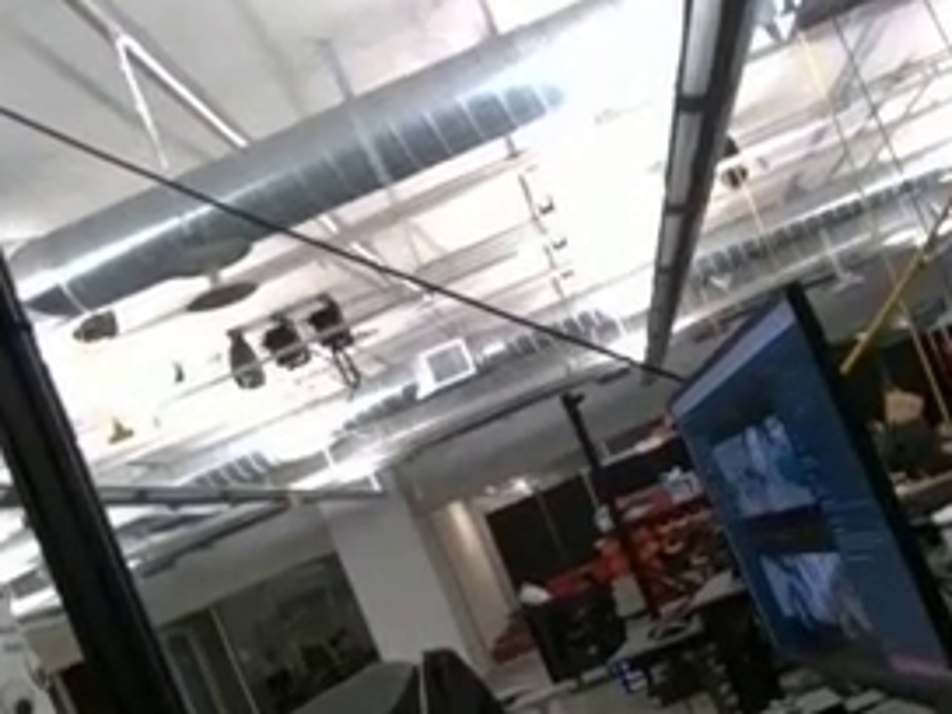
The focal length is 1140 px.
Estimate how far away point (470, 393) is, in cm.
574.5
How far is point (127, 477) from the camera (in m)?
5.497
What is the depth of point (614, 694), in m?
5.345
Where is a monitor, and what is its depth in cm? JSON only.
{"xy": [810, 516], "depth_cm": 124.2}
